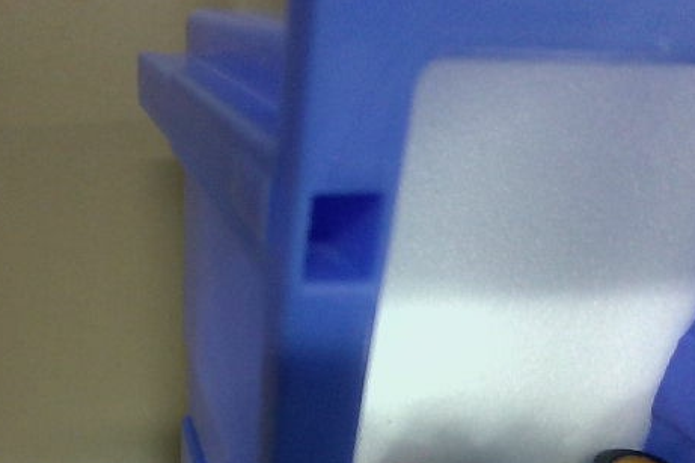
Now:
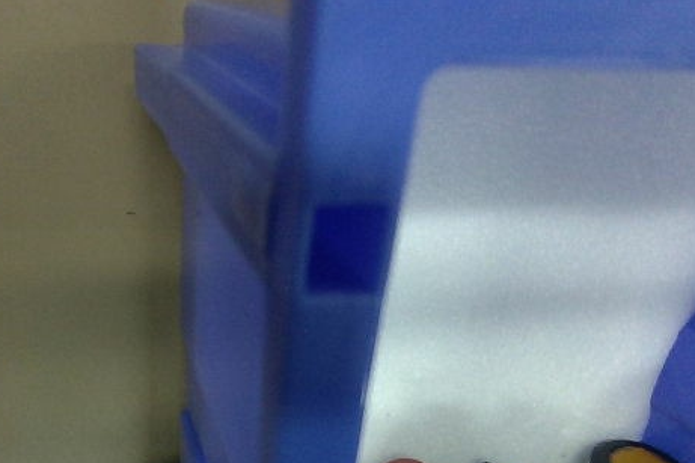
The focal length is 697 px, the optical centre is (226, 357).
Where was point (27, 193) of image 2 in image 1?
out of view
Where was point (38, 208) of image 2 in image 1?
out of view
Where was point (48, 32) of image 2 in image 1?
out of view
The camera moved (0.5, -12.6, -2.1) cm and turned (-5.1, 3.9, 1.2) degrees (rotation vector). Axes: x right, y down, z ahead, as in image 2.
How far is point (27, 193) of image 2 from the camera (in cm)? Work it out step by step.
In image 1: out of view, so can't triangulate
Depth ≈ 22.1 cm
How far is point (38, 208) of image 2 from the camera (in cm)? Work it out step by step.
In image 1: out of view, so can't triangulate
Depth ≈ 22.3 cm
